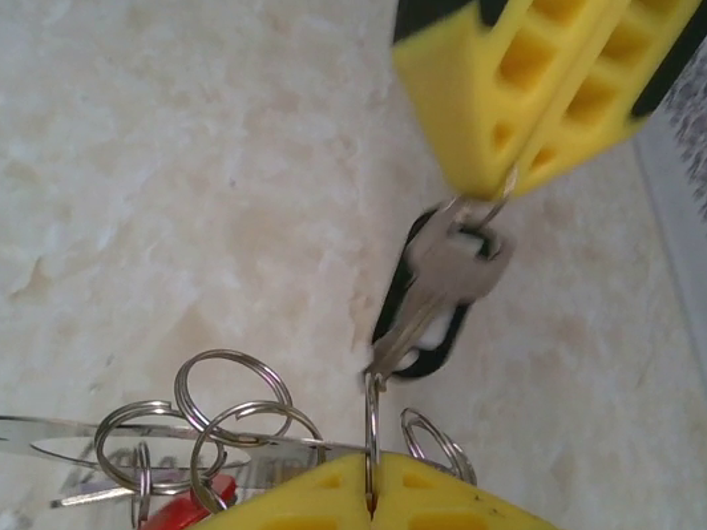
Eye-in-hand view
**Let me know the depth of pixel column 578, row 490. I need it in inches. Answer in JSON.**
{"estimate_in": 15.3}

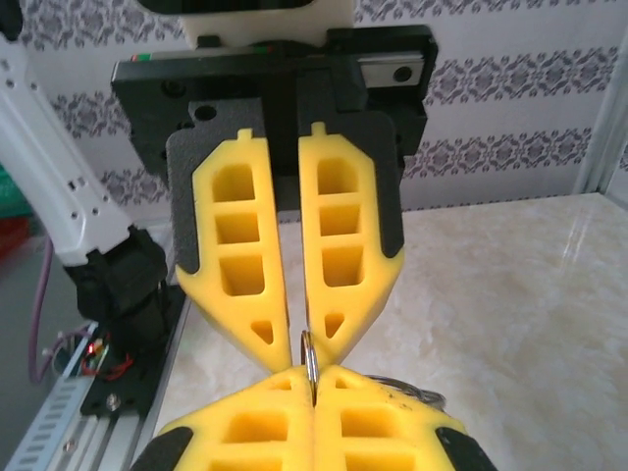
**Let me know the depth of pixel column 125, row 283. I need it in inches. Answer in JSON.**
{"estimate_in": 15.0}

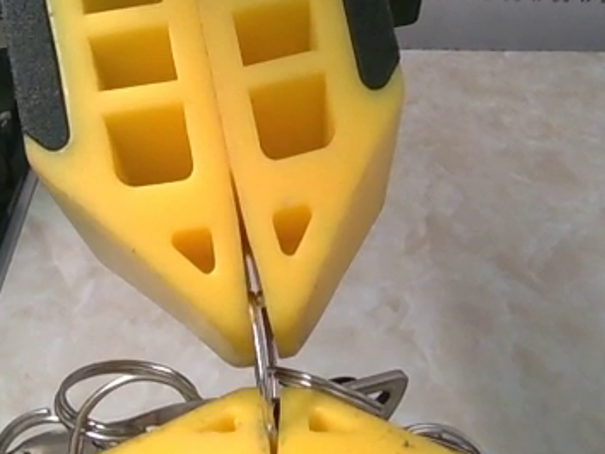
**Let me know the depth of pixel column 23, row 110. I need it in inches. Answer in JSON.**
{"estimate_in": 3.3}

